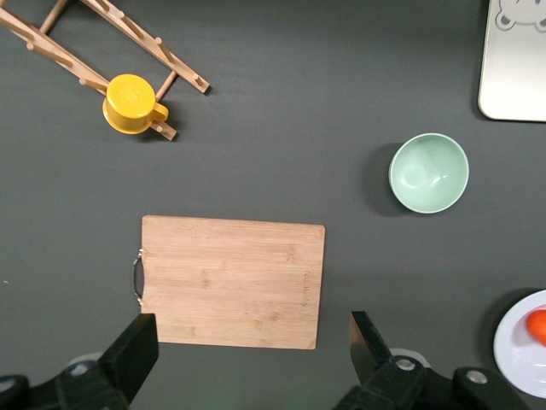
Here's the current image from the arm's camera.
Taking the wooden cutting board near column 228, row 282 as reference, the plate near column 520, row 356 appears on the right side in the photo.
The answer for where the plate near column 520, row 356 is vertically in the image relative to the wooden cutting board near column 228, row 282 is down.
